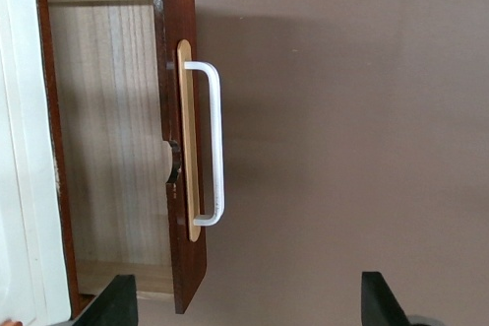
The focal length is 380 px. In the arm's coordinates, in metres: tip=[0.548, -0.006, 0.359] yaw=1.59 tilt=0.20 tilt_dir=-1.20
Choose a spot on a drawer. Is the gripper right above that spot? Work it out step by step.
Drawer: at (113, 143)
Going straight down, the gripper lands at: (315, 114)
Offset right in the picture ≈ -0.206 m
Offset up in the picture ≈ -0.011 m
Picture right, in the arm's axes = (cos(yaw), sin(yaw)) = (cos(1.59), sin(1.59)) = (-0.019, 1.000)
Picture up, in the arm's axes = (-sin(yaw), cos(yaw)) = (-1.000, -0.019)
Move = offset right × picture right + offset up × picture up = -0.206 × (-0.019, 1.000) + (-0.011) × (-1.000, -0.019) = (0.015, -0.206) m
Goal = tip + move = (0.548, -0.006) + (0.015, -0.206) = (0.563, -0.212) m
Distance to move = √(0.015² + (-0.206)²) = 0.207 m
Lined up (within 0.02 m)? 0.207 ≥ 0.02, so no
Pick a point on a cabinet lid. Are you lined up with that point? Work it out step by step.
Cabinet lid: at (2, 143)
Going straight down, the gripper lands at: (315, 114)
Offset right in the picture ≈ -0.227 m
Offset up in the picture ≈ 0.017 m (measured parallel to the ground, though from here the point appears below the landing spot)
Picture right, in the arm's axes = (cos(yaw), sin(yaw)) = (cos(1.59), sin(1.59)) = (-0.019, 1.000)
Picture up, in the arm's axes = (-sin(yaw), cos(yaw)) = (-1.000, -0.019)
Move = offset right × picture right + offset up × picture up = -0.227 × (-0.019, 1.000) + 0.017 × (-1.000, -0.019) = (-0.013, -0.227) m
Goal = tip + move = (0.548, -0.006) + (-0.013, -0.227) = (0.535, -0.233) m
Distance to move = √((-0.013)² + (-0.227)²) = 0.227 m
Lined up (within 0.02 m)? 0.227 ≥ 0.02, so no
